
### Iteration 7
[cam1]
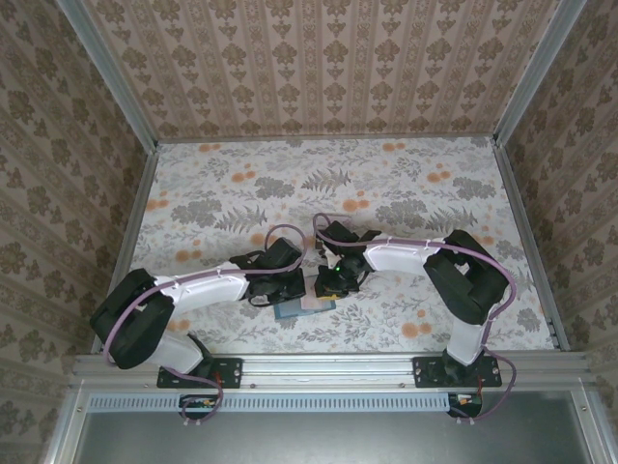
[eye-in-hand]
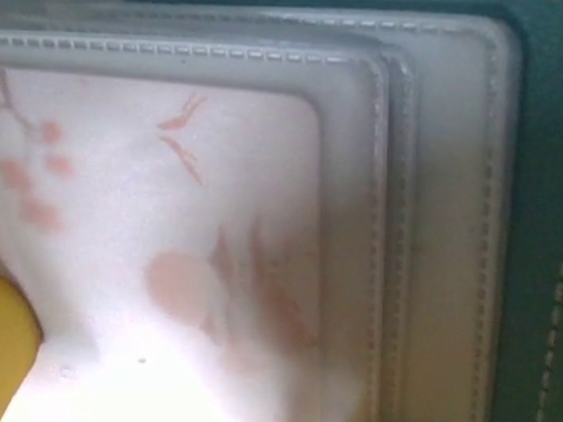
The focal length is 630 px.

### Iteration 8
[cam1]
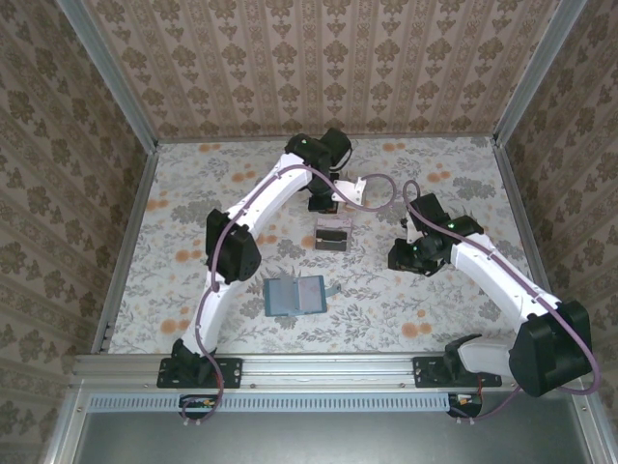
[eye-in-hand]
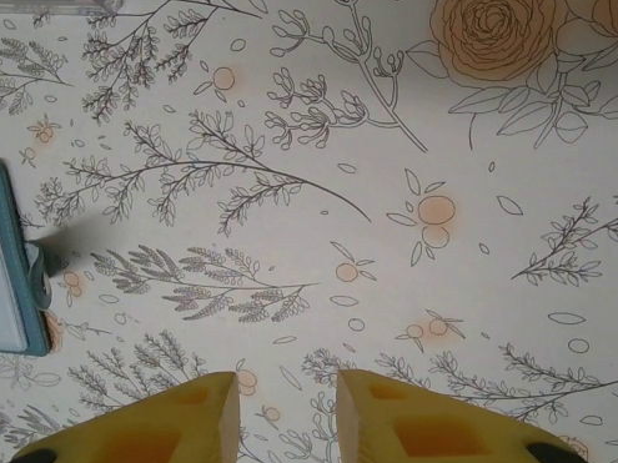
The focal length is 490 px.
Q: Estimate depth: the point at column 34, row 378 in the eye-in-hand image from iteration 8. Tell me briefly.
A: 26.9 centimeters.
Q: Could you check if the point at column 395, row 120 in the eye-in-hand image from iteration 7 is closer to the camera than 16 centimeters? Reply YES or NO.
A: YES.
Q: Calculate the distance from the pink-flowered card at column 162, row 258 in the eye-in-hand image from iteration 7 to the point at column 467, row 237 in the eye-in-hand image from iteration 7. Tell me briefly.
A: Best guess: 4.0 centimeters.
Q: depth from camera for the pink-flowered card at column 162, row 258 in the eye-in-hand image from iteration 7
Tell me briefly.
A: 8.3 centimeters or so.
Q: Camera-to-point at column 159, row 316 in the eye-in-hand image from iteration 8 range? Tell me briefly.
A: It's about 22.9 centimeters away.
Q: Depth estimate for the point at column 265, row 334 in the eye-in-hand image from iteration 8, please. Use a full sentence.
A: The camera is 21.6 centimeters from the point at column 265, row 334 in the eye-in-hand image from iteration 8.
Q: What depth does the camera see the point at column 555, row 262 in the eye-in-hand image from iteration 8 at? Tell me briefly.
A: Its depth is about 17.3 centimeters.
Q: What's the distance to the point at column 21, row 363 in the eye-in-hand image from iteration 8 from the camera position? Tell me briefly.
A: It's roughly 26.8 centimeters from the lens.
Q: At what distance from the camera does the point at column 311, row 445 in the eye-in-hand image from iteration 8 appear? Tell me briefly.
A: 22.7 centimeters from the camera.
